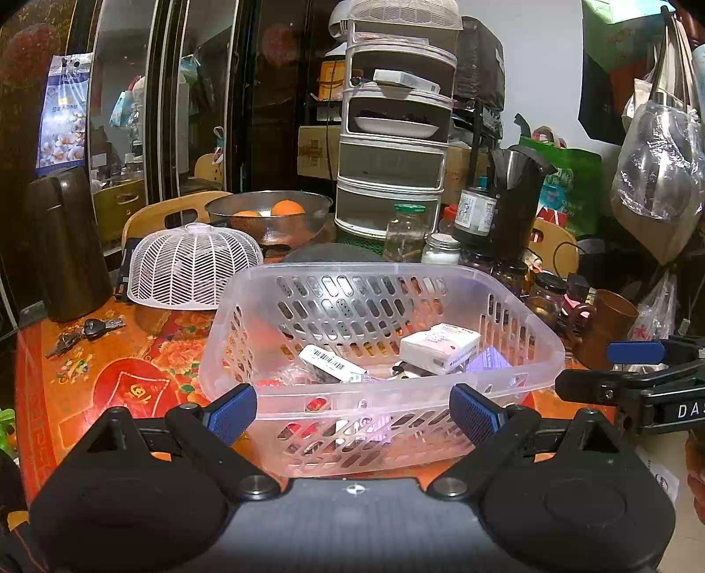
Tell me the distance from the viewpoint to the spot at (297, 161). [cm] Approx. 131.9 centimetres
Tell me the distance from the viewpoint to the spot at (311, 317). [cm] Approx. 35.6 centimetres
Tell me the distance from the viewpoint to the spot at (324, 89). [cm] Approx. 114.0 centimetres
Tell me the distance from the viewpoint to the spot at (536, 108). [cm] Approx. 94.7 centimetres
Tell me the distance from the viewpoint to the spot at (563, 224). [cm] Approx. 85.5 centimetres
